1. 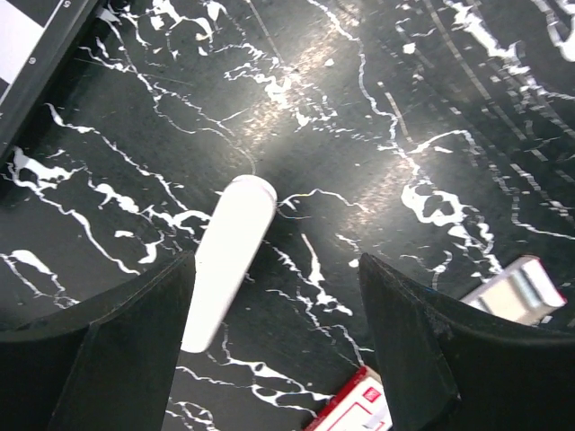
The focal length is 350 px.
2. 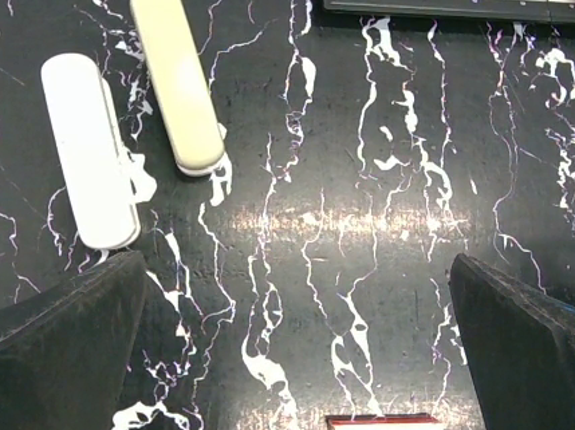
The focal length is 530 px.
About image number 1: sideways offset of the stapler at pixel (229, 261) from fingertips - 2.4 centimeters left
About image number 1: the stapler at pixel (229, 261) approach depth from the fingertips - 1.7 centimeters
